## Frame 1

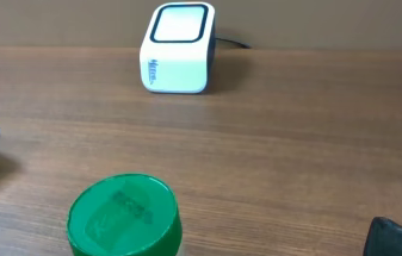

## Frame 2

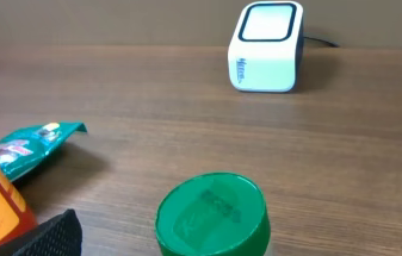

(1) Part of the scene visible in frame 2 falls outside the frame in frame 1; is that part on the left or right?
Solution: left
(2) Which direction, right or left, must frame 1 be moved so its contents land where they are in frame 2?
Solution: right
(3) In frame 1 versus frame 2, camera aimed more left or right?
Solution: right
